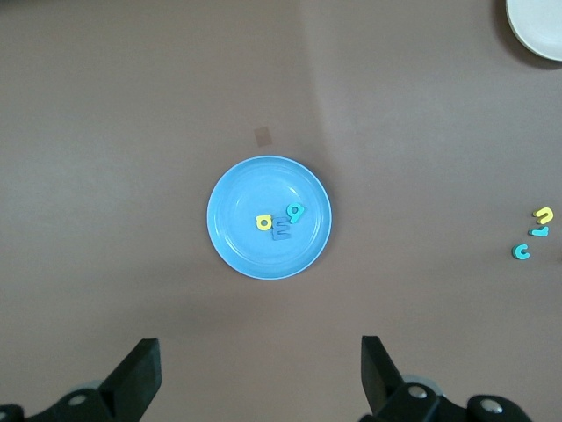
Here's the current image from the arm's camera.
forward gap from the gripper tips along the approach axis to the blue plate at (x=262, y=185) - 400 mm
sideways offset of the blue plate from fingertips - 26 mm left
